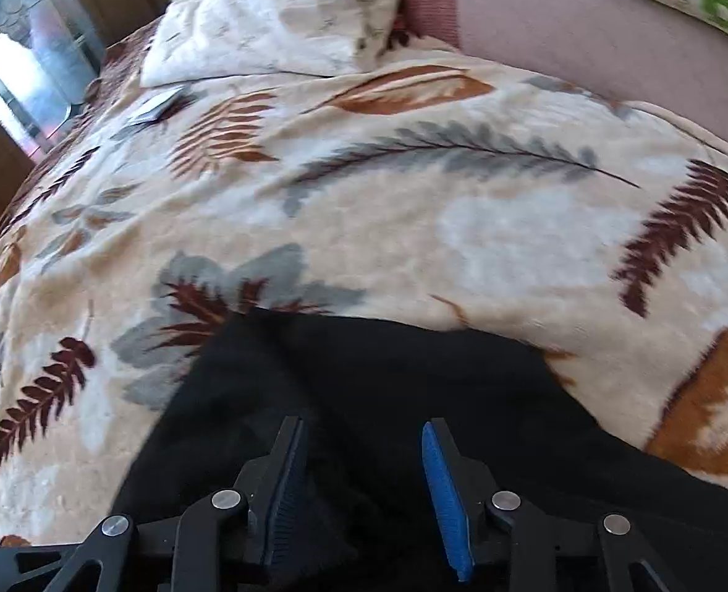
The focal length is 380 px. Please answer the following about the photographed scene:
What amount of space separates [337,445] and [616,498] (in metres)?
0.121

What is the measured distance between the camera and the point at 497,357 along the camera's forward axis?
15.6cm

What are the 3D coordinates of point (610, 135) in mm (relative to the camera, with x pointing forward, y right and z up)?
(254, 209, 142)

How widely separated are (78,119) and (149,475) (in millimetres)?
754

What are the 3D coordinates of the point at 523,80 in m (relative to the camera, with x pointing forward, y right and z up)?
(0.311, 0.158, 0.218)

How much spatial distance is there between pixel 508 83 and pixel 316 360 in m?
0.318

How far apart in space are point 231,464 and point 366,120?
0.903ft

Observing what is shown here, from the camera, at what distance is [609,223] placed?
20.5cm

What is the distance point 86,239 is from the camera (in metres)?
0.294

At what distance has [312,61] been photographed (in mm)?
357

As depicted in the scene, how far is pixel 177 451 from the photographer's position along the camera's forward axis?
0.150 metres

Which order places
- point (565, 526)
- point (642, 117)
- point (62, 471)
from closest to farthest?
point (565, 526) → point (62, 471) → point (642, 117)

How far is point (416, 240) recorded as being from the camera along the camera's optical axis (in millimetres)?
224

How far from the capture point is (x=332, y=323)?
0.598ft

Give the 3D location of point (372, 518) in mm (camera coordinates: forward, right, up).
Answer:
(126, 4, -84)

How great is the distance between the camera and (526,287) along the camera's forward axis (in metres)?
0.194

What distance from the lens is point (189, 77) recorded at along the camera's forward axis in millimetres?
421

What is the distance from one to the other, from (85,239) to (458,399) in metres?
0.357

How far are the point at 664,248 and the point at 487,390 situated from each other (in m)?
0.162

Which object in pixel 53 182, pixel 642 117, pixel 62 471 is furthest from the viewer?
pixel 53 182

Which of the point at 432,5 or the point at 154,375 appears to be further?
the point at 432,5

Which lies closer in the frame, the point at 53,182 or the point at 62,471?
the point at 62,471
